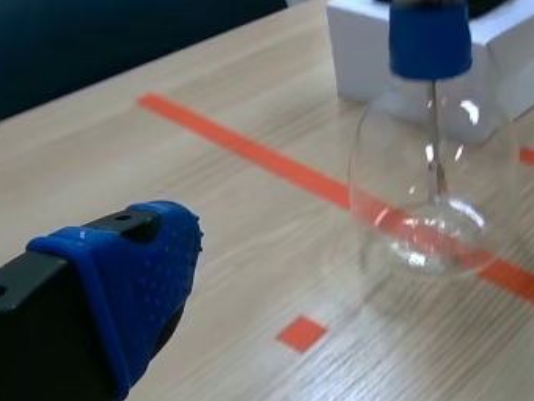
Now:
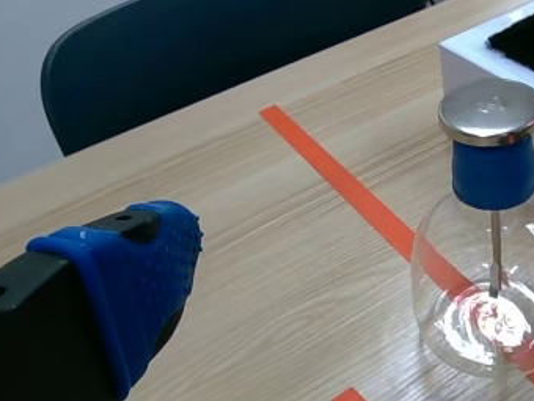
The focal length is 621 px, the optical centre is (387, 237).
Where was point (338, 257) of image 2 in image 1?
[255, 208]
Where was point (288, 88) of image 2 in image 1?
[161, 79]
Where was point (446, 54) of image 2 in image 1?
[335, 12]
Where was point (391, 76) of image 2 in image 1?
[271, 59]
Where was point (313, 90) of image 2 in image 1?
[190, 77]
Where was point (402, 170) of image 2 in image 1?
[303, 131]
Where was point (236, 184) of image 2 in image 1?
[122, 162]
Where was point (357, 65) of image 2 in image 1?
[232, 54]
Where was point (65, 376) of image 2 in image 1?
on the gripper
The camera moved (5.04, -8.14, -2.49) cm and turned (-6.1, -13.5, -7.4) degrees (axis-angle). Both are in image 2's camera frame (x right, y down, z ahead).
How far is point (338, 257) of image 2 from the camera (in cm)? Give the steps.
Match in image 1: (255, 208)
Lens distortion: small
Corrected for the turn = (255, 208) rotated by (6.1, 13.5, 7.4) degrees = (411, 135)
Disparity in y = 135 − 257 = -122 px
Pixels from centre = 135 − 237 = -102 px
Depth = (focal length × move down − pixels from centre × move ahead) / disparity = (621 × (-8.14) − (-102) × (-2.49)) / (-122) = (-5054.94 − 253.98) / (-122) = -5308.92 / (-122) = 43.5 cm
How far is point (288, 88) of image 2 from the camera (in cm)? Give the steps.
Match in image 1: (161, 79)
Lens distortion: small
Corrected for the turn = (161, 79) rotated by (6.1, 13.5, 7.4) degrees = (337, -2)
Disparity in y = -2 − 88 = -90 px
Pixels from centre = -2 − 237 = -239 px
Depth = (focal length × move down − pixels from centre × move ahead) / disparity = (621 × (-8.14) − (-239) × (-2.49)) / (-90) = (-5054.94 − 595.11) / (-90) = -5650.05 / (-90) = 62.8 cm
